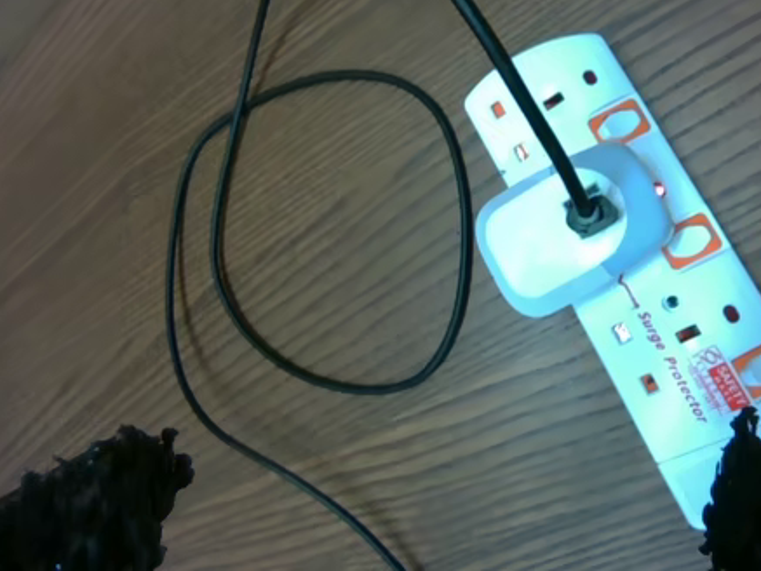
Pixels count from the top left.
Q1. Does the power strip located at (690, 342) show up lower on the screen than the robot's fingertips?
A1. No.

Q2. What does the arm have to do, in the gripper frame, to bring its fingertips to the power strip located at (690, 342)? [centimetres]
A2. 9 centimetres to the right, 5 centimetres down, 11 centimetres forward.

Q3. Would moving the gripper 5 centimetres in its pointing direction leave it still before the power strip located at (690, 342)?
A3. Yes.

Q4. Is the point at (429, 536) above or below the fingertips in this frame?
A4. Below.

